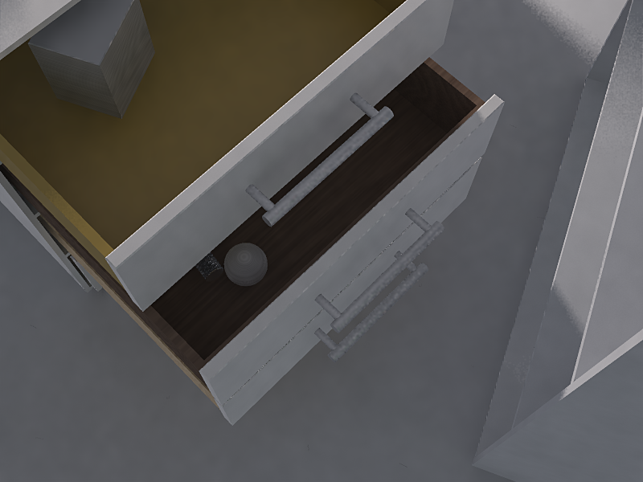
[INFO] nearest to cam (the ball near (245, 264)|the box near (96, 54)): the box
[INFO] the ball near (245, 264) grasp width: 38 millimeters
